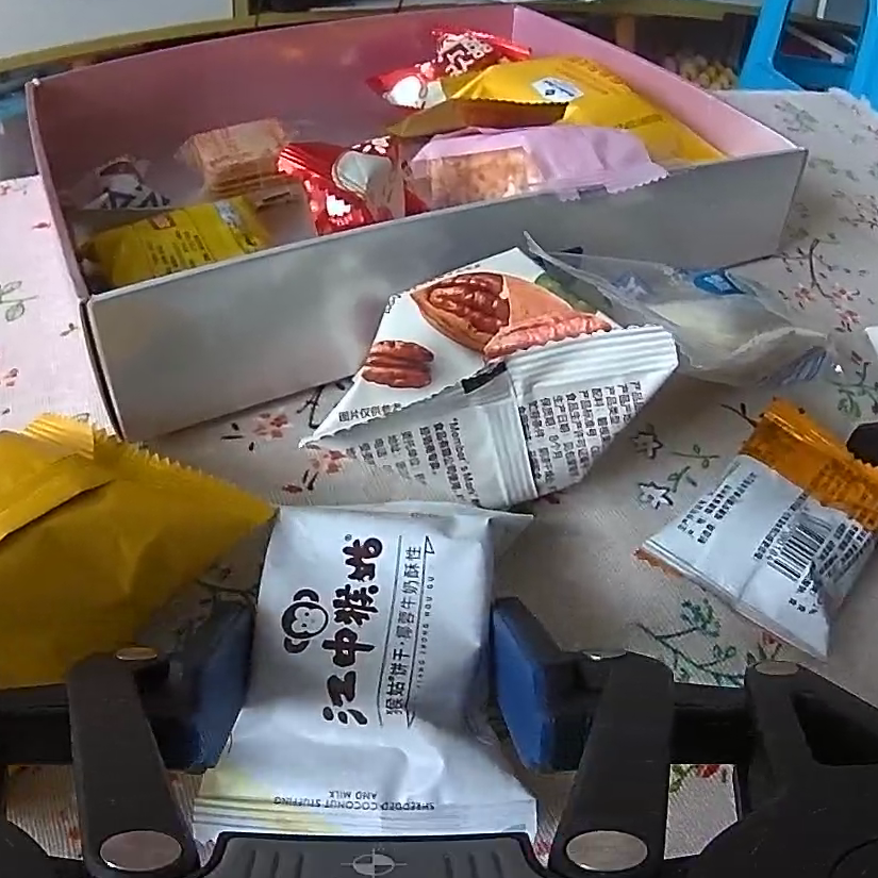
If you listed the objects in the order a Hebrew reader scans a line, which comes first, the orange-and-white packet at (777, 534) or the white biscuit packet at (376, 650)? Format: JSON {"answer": "the orange-and-white packet"}
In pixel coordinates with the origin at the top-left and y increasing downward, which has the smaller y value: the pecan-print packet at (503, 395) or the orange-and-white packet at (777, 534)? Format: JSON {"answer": "the pecan-print packet"}
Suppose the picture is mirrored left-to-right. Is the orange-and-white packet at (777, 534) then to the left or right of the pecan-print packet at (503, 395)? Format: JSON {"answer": "left"}
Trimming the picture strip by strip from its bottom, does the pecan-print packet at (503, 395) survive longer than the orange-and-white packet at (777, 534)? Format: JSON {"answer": "yes"}
